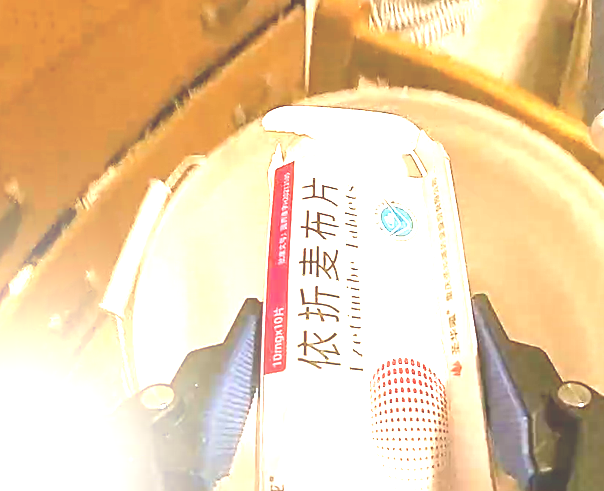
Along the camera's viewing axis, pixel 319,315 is 0.093 m out.
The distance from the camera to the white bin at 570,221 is 0.205 m.
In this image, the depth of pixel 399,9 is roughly 0.928 m.
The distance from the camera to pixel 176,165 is 0.656 m.
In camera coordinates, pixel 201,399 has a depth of 0.081 m.
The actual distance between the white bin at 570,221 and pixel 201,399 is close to 0.205 m.
